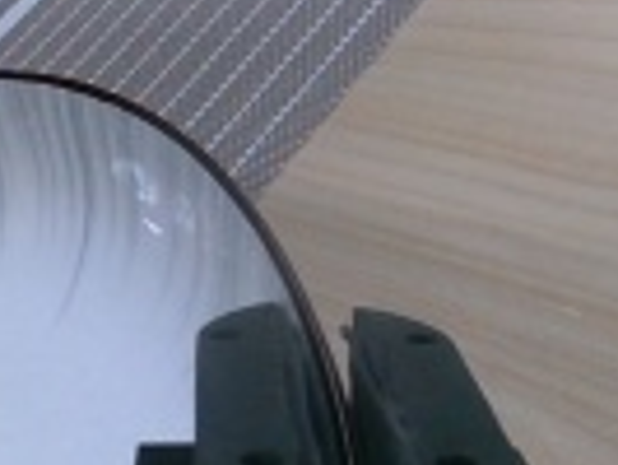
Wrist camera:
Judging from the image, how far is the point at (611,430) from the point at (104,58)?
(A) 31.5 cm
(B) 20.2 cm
B
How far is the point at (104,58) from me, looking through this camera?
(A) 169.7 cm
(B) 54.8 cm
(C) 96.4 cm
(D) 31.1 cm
D
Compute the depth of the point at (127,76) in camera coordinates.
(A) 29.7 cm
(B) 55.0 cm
A
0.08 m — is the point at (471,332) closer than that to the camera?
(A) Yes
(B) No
B
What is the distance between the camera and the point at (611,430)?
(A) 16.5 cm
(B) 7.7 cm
A
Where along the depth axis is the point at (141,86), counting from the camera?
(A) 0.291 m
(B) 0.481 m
A
